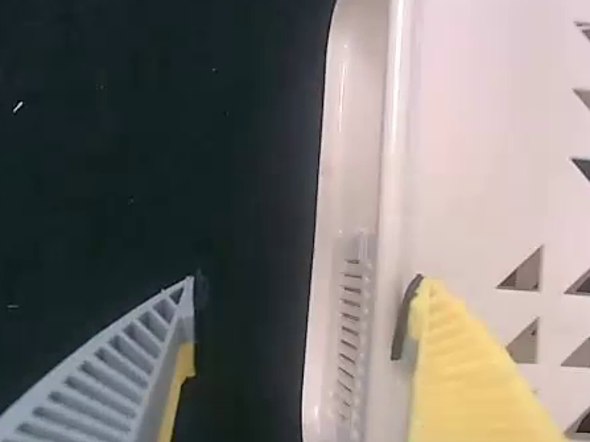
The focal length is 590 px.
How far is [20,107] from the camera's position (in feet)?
0.632

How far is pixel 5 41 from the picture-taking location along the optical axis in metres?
0.194

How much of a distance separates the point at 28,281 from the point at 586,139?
0.164 meters

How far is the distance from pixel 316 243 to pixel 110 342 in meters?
0.101

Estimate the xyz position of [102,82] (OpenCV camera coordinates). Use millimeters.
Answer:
(-64, -46, 197)

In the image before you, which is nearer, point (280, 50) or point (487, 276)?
point (487, 276)

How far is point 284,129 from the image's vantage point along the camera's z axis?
205 millimetres

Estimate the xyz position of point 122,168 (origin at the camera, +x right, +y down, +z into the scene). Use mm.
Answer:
(-57, -17, 195)

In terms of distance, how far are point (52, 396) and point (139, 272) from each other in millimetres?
101

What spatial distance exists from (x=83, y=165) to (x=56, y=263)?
33mm

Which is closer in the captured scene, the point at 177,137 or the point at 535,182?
the point at 535,182

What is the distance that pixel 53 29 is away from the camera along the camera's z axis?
196 millimetres

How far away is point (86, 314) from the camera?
0.190 m

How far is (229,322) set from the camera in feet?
0.644

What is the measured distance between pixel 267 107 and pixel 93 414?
5.27 inches

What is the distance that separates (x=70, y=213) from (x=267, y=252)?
6.5 cm

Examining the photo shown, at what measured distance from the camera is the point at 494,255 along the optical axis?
13.6 centimetres

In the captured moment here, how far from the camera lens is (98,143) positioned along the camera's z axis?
0.195 metres

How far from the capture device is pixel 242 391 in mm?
195

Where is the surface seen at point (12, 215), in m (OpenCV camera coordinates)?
(-0.091, -0.002, 0.189)

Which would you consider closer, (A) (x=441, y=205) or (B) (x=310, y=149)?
(A) (x=441, y=205)
